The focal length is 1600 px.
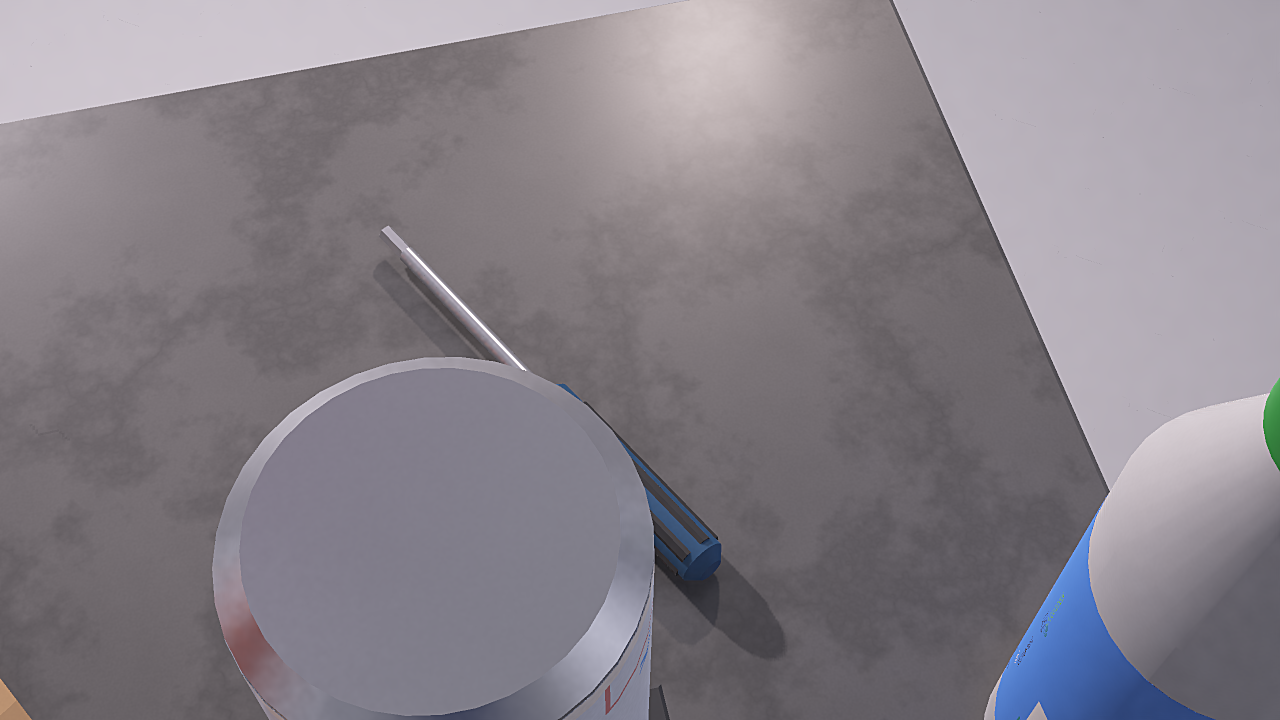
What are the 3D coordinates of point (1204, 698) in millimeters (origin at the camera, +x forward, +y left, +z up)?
(277, -98, -59)

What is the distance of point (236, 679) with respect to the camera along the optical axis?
390 millimetres

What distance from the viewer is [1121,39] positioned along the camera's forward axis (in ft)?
5.34

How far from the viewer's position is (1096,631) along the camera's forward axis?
0.967 ft

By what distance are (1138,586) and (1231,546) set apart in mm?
21

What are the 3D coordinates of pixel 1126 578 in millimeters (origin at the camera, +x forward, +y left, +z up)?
(277, -84, -38)

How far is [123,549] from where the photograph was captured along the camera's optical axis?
40.7 centimetres

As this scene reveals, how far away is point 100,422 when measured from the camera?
426 mm

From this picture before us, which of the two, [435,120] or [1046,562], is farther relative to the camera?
[435,120]

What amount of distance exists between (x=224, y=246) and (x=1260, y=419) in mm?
297

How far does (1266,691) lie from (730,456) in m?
0.18

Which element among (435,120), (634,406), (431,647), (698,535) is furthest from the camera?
(435,120)

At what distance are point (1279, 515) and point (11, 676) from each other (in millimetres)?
294

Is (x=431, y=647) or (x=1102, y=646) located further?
(x=1102, y=646)

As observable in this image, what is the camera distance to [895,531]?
16.19 inches

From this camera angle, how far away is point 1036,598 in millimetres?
402

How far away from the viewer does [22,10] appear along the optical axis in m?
1.64

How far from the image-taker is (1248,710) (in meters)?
0.28

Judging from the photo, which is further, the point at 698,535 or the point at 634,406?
the point at 634,406

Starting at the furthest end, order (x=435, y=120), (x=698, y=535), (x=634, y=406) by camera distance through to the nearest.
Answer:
(x=435, y=120)
(x=634, y=406)
(x=698, y=535)

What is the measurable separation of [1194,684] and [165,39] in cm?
150.9

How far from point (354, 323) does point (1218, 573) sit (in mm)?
255

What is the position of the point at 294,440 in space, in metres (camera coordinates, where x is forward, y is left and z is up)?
(0.195, 0.042, -0.010)
